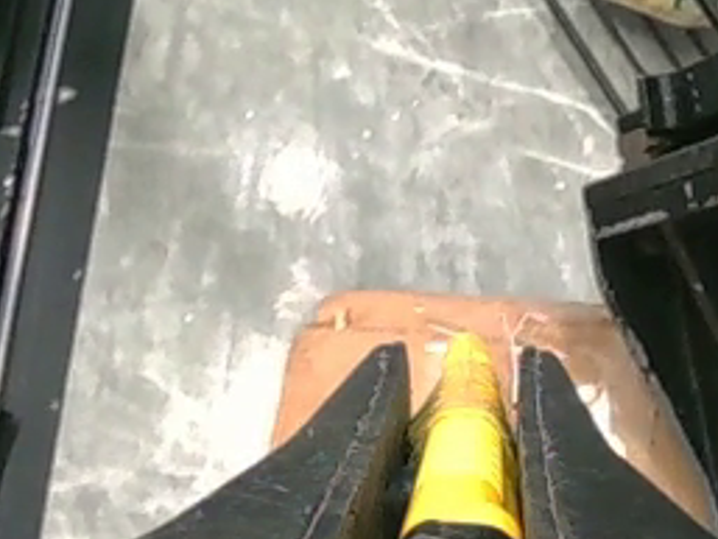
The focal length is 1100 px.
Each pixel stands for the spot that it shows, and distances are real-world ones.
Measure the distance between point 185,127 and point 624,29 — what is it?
0.204 metres

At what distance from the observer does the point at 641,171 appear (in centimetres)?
18.2

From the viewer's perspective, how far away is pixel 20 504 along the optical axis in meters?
0.465

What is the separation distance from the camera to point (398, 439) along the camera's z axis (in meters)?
0.122

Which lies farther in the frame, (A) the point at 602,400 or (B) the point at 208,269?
(B) the point at 208,269

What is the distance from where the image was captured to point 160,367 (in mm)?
472

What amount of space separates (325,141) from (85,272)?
4.66 inches

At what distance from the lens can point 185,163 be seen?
0.504 metres

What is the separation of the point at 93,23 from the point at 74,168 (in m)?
0.076

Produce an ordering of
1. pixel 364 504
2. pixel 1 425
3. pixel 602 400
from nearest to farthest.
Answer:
1. pixel 364 504
2. pixel 602 400
3. pixel 1 425

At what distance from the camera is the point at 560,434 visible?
0.108m

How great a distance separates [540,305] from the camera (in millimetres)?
226

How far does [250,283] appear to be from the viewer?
0.479 meters

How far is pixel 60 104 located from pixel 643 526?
479 millimetres

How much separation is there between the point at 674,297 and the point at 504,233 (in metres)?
0.272

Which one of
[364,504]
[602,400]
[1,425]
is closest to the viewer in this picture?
[364,504]

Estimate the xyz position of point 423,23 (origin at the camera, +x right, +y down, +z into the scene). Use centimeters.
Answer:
(3.1, -11.5, 51.1)

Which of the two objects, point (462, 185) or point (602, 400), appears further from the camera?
point (462, 185)

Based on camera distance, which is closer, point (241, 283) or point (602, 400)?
point (602, 400)

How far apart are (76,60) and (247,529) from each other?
478 millimetres

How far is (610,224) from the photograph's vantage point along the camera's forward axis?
0.191m

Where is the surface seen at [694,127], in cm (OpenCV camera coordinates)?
(5.8, -2.5, 18.4)

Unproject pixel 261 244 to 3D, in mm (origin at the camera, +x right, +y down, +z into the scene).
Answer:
(-41, -11, 484)
